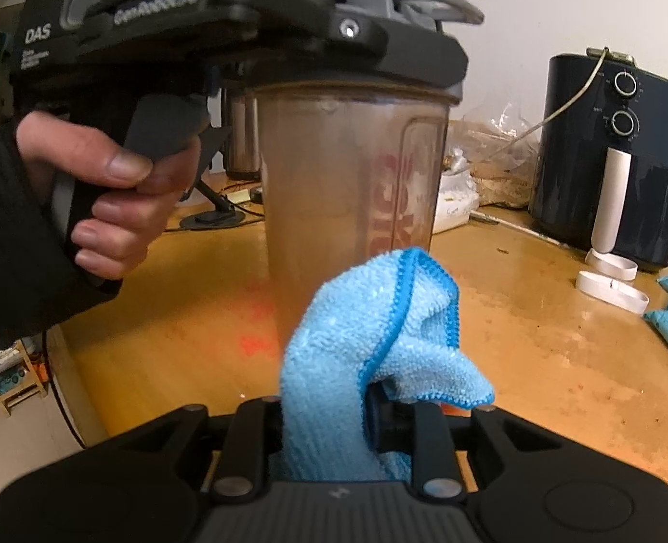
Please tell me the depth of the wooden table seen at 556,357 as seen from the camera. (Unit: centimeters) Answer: ~21.5 centimetres
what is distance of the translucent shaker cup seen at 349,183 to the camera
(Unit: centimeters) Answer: ~13.2 centimetres
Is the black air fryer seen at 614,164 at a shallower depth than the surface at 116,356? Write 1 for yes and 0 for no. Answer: 0
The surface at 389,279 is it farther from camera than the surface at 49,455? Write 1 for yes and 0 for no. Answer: 0
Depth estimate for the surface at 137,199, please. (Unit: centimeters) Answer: ~14.1 centimetres
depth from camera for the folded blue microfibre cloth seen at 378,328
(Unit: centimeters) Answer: ~9.9 centimetres
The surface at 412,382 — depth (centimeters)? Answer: ~10.5 centimetres
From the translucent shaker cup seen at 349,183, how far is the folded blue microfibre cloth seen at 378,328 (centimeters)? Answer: ~5.9 centimetres
